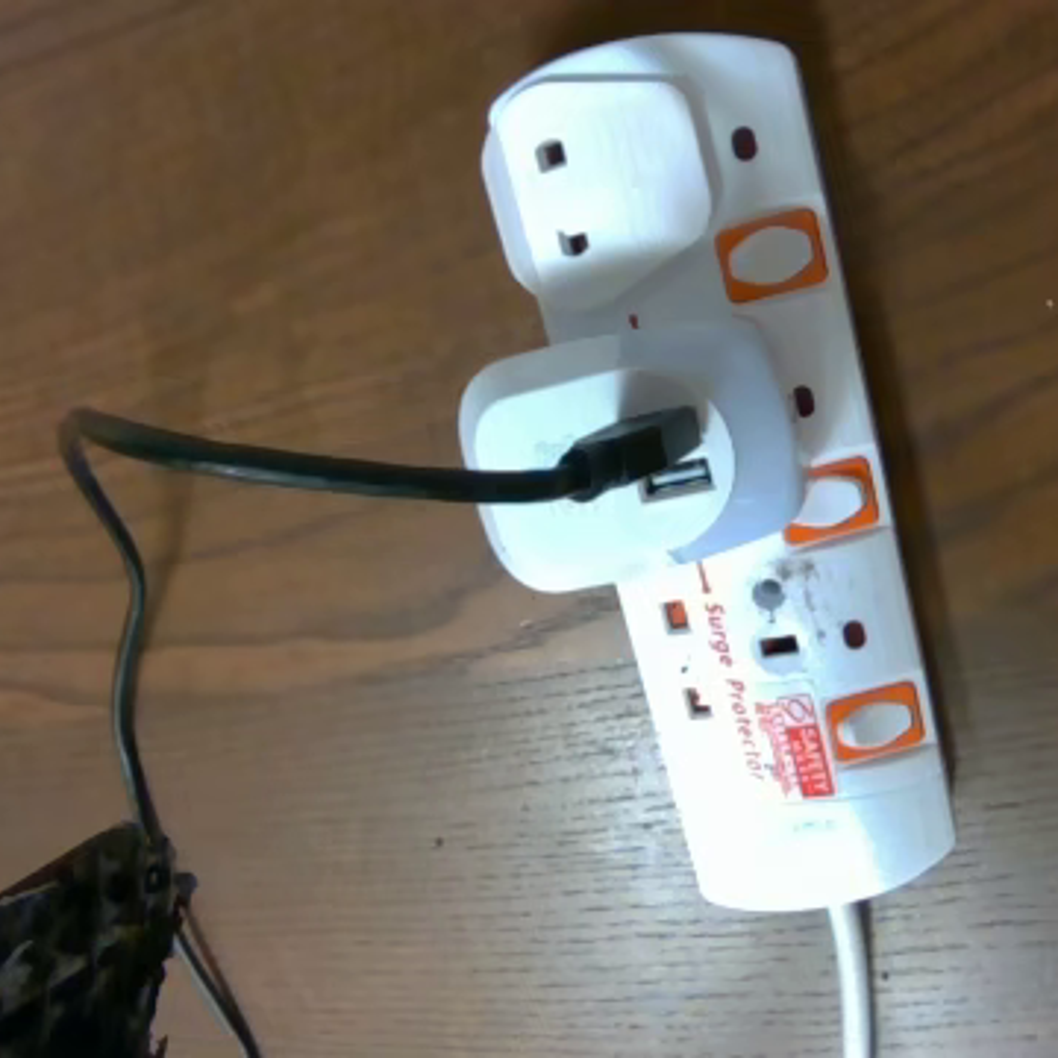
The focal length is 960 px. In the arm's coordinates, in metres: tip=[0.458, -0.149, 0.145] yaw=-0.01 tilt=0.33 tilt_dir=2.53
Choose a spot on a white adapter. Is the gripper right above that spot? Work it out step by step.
White adapter: pixel (650, 151)
Spot straight below the gripper: (764, 550)
Offset right in the picture ≈ -0.027 m
Offset up in the picture ≈ 0.085 m
Picture right, in the arm's axes = (cos(yaw), sin(yaw)) = (cos(-0.01), sin(-0.01)) = (1.000, -0.010)
Picture up, in the arm's axes = (-sin(yaw), cos(yaw)) = (0.010, 1.000)
Move = offset right × picture right + offset up × picture up = -0.027 × (1.000, -0.010) + 0.085 × (0.010, 1.000) = (-0.026, 0.085) m
Goal = tip + move = (0.458, -0.149) + (-0.026, 0.085) = (0.432, -0.064) m
Length of the move = √((-0.026)² + 0.085²) = 0.089 m
Lined up (within 0.02 m)? 0.089 ≥ 0.02, so no
